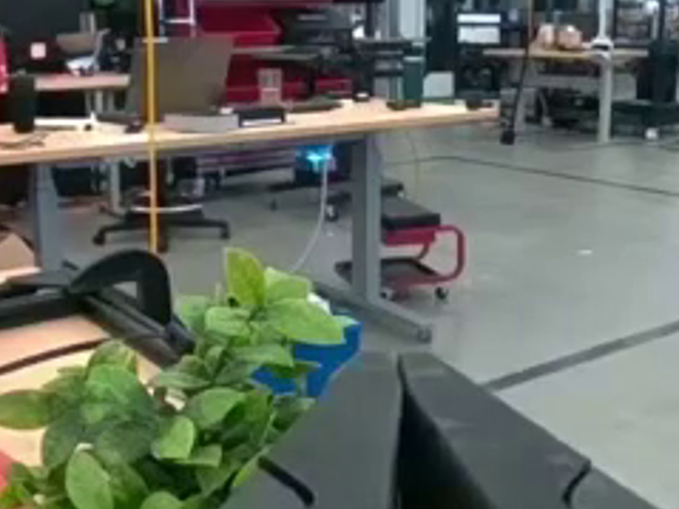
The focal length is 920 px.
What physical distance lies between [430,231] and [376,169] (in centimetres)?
39.0

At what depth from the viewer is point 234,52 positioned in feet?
9.602

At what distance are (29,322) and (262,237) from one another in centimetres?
314.6

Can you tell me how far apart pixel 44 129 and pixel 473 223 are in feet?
7.730

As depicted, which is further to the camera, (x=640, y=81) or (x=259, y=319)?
(x=640, y=81)

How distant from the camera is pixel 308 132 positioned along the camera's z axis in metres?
2.581

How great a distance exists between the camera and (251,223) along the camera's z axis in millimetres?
4120

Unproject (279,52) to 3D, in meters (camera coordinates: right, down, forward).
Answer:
(-0.209, -0.695, 3.142)

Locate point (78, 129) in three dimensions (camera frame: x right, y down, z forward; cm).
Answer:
(-74.2, -35.5, 256.6)

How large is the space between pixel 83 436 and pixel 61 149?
205.3cm

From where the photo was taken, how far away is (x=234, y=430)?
0.987 feet

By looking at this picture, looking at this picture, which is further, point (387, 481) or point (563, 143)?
point (563, 143)

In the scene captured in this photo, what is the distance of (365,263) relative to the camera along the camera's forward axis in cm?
314.1

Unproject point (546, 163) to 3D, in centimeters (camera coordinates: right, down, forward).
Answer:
(122.4, -54.4, 551.1)

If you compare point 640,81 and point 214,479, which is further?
point 640,81

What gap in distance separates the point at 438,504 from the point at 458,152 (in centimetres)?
572.3

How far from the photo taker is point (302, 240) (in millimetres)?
3857

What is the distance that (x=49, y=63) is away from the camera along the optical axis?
354.6 centimetres

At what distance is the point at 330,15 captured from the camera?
13.728 ft

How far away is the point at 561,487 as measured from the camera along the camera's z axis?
0.236 ft

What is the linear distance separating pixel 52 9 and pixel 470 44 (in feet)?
8.382

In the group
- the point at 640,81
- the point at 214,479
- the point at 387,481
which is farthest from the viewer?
the point at 640,81

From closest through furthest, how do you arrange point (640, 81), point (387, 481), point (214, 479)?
point (387, 481), point (214, 479), point (640, 81)
